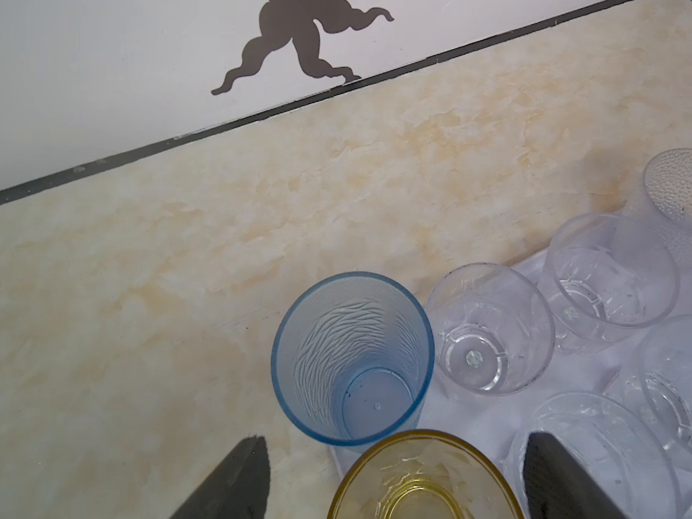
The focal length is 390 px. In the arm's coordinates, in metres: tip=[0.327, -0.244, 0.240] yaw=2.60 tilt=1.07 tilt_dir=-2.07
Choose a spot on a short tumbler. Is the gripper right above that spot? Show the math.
Short tumbler: at (352, 407)
Spot straight below the gripper: (413, 505)
Error right in the image ≈ -0.047 m
Error up in the image ≈ 0.062 m
Image right, in the arm's axes = (cos(yaw), sin(yaw)) = (cos(2.60), sin(2.60)) = (-0.857, 0.516)
Image up, in the arm's axes = (-sin(yaw), cos(yaw)) = (-0.516, -0.857)
Move = error right × image right + error up × image up = -0.047 × (-0.857, 0.516) + 0.062 × (-0.516, -0.857) = (0.008, -0.077) m
New position = tip + move = (0.327, -0.244) + (0.008, -0.077) = (0.335, -0.321) m
Distance to move = √(0.008² + (-0.077)²) = 0.077 m
Lined up (within 0.02 m)? 0.077 ≥ 0.02, so no
